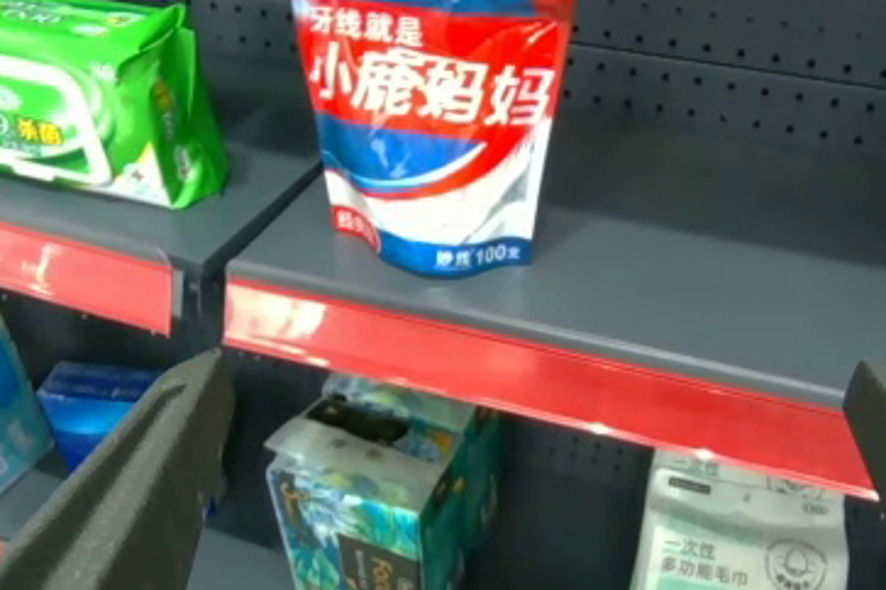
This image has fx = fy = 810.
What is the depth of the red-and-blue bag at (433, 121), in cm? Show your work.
Real size: about 12.4 cm
Endpoints: (318, 121), (552, 121)
Size in pixels = 552 - 318 = 234 px
Depth = focal length * real size / size in pixels = 810 * 12.4 / 234 = 42.9 cm
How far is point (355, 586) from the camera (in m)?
0.654
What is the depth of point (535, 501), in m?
0.810
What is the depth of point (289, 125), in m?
0.565
